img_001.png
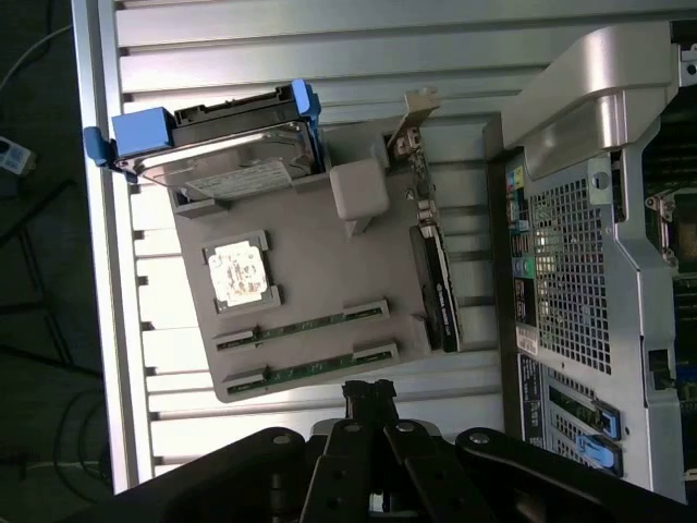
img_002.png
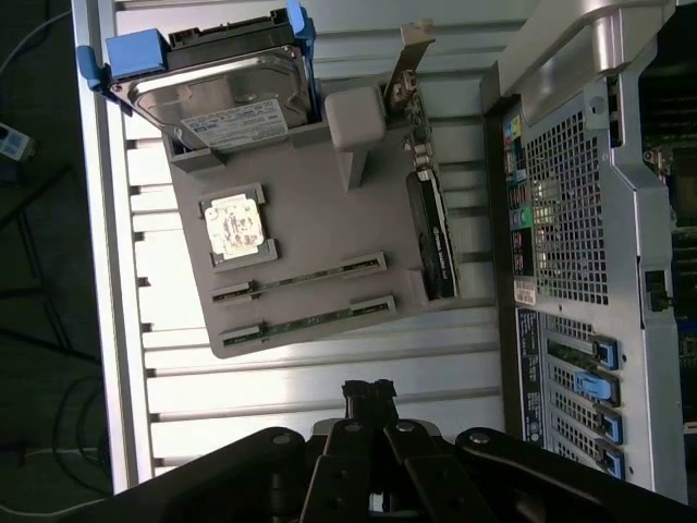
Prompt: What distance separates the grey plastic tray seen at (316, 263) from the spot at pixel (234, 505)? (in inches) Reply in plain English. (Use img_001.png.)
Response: I get 11.0 in.

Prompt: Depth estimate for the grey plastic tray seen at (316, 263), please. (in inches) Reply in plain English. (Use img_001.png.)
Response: 14.3 in or so.

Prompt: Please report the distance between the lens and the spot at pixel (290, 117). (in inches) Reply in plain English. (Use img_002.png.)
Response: It's 11.9 in away.

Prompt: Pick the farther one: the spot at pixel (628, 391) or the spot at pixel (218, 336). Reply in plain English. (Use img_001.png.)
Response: The spot at pixel (218, 336) sits farther back.

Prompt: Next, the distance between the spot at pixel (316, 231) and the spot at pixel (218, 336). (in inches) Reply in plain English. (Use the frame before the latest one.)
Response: 4.7 in or so.

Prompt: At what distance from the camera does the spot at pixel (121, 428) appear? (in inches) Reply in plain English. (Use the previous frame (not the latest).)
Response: Its depth is about 14.7 in.

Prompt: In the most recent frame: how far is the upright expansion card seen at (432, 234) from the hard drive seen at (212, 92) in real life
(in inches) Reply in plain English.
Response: Estimated: 6.4 in.

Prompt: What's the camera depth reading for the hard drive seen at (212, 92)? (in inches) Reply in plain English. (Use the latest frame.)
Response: It's roughly 9.4 in from the lens.

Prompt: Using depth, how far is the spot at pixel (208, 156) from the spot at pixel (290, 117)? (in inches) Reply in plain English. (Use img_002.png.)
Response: It's about 3.0 in.

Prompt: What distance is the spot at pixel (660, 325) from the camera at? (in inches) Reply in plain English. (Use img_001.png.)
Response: About 8.1 in.

